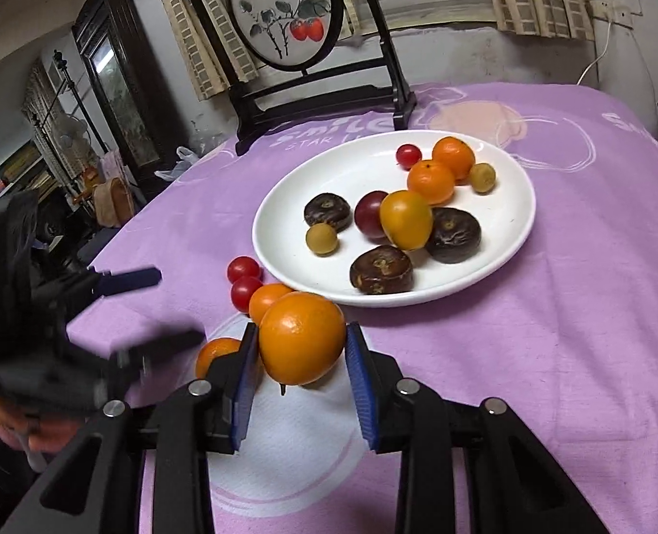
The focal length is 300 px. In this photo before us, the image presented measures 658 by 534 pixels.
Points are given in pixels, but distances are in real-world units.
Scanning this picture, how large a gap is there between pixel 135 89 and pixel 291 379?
5.553ft

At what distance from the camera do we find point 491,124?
1.063ft

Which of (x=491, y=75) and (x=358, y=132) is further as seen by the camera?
(x=491, y=75)

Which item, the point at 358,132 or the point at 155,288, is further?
the point at 358,132

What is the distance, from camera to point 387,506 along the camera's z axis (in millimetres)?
110

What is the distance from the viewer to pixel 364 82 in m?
0.954

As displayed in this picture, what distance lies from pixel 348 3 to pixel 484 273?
1067mm

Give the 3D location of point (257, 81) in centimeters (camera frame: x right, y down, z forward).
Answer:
(-30.6, -82.6, 111.1)

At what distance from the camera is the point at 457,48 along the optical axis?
74.1cm

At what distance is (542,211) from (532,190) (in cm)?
3.3

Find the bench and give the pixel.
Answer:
(576, 351)

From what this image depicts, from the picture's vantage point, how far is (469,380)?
5.69 inches

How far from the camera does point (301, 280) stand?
0.221m

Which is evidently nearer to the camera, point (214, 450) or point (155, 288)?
point (214, 450)

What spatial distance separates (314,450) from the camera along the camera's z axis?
14.4 centimetres

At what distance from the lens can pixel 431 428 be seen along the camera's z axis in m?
0.064

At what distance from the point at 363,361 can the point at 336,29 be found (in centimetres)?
46.3

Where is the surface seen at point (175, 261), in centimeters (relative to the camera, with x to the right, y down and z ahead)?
(-18.8, -0.5, 33.1)
